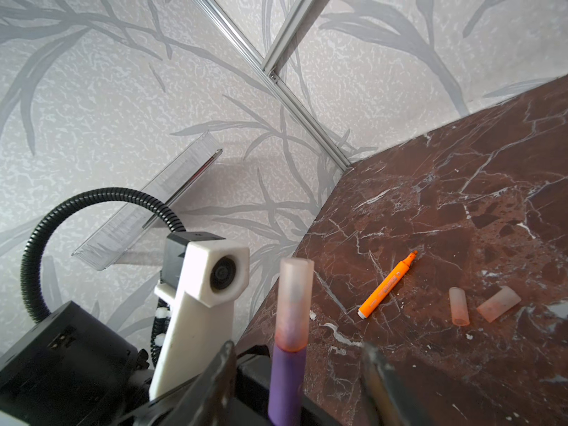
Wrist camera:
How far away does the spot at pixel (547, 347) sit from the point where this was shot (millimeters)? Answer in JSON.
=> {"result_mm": 189}
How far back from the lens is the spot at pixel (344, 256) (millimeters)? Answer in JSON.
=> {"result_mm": 495}
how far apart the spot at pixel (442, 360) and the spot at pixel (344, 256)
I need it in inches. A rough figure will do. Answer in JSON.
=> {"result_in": 10}
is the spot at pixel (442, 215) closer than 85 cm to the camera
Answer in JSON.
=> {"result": true}
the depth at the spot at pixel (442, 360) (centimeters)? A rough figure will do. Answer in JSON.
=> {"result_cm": 24}
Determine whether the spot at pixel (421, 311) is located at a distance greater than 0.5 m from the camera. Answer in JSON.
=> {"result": false}
